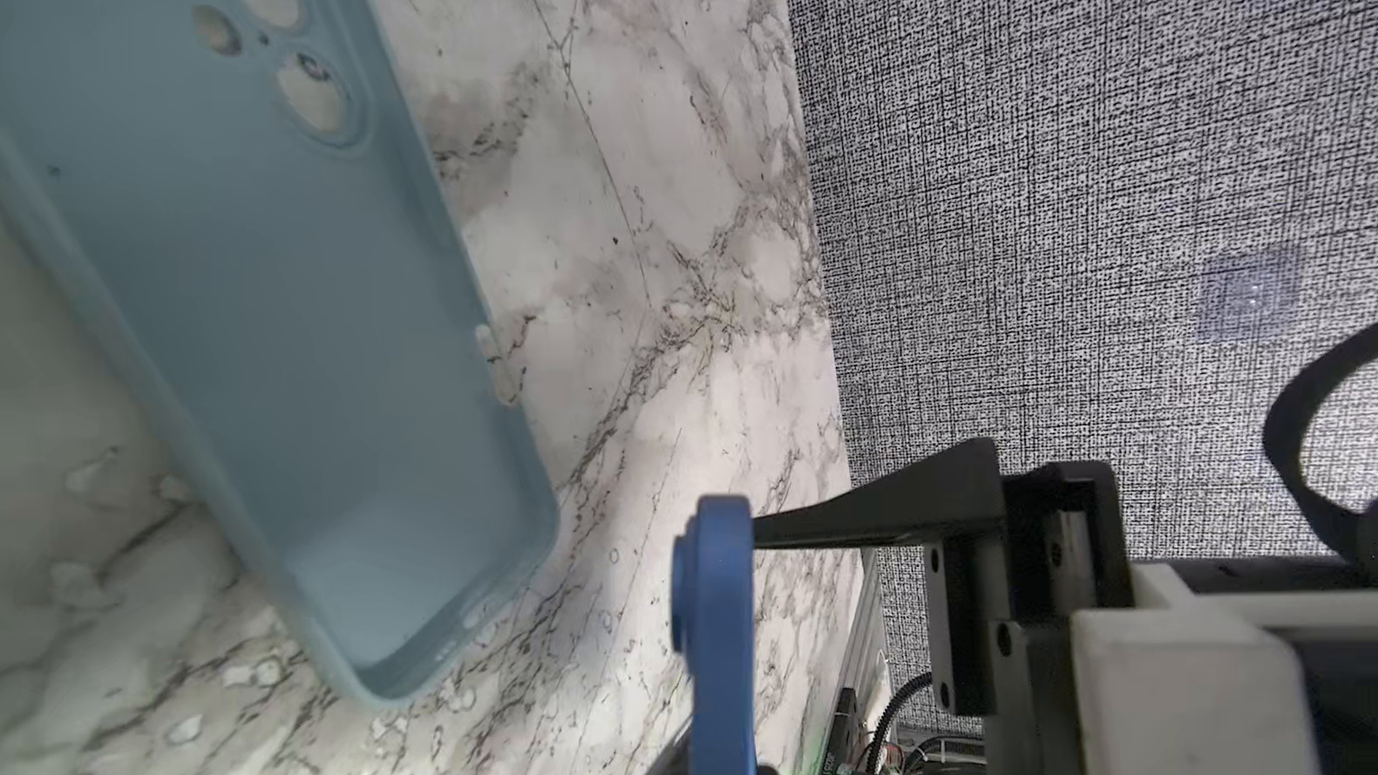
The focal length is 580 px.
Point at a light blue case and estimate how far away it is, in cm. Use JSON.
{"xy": [241, 232], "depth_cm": 11.4}
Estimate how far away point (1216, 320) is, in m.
0.499
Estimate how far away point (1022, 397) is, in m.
0.581
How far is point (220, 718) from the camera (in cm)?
10.7
